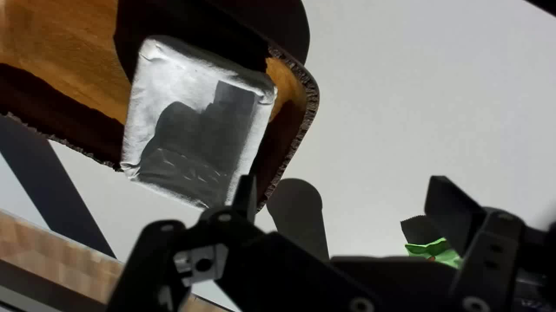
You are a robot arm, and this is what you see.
The true width of the cloth-lined wicker basket is 150 millimeters.
A straight line from the bark-edged wooden tray located at (x=64, y=56) to the cloth-lined wicker basket located at (x=197, y=123) would be 204 millimeters long.
Measured from the camera, the bark-edged wooden tray is 434 millimeters away.
